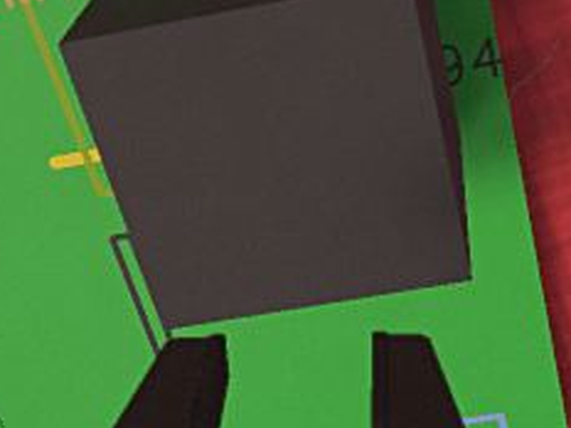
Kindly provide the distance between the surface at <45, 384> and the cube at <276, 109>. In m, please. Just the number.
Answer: 0.120
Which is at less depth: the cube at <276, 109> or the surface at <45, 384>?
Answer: cube at <276, 109>
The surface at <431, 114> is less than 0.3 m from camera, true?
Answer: yes
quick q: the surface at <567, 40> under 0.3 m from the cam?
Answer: yes
